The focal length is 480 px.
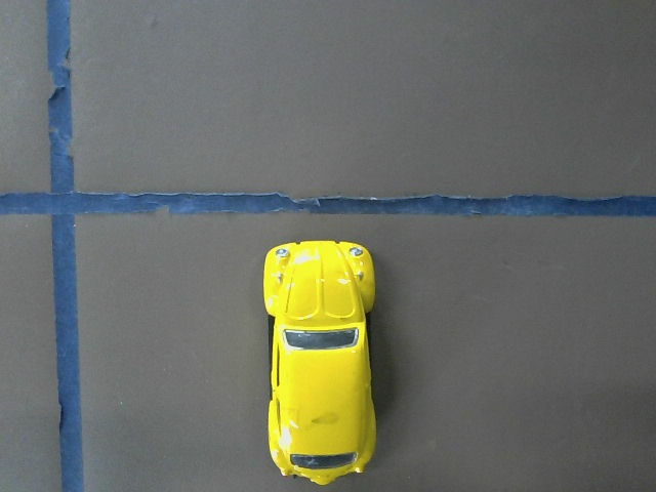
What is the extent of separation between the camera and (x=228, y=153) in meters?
0.219

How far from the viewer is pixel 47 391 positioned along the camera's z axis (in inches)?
8.68

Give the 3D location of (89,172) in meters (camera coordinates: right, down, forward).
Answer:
(-0.109, -0.034, 0.217)

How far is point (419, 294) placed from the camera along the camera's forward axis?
22.6 cm

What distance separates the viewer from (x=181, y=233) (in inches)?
8.66

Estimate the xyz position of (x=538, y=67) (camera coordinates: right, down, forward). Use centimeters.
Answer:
(9.9, -8.5, 22.4)

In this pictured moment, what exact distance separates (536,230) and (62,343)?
0.229m

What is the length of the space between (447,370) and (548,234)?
8.1 cm

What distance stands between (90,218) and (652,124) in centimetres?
26.9

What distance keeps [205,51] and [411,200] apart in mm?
117

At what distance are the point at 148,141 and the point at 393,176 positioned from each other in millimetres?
114

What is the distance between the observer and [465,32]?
8.73 inches

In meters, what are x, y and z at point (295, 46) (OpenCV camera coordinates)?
(-0.015, -0.093, 0.218)

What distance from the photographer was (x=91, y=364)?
0.724 feet

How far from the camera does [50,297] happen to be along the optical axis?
0.717ft

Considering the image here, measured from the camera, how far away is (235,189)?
22.0cm

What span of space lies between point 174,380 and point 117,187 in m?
0.094

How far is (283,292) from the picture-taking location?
199 mm
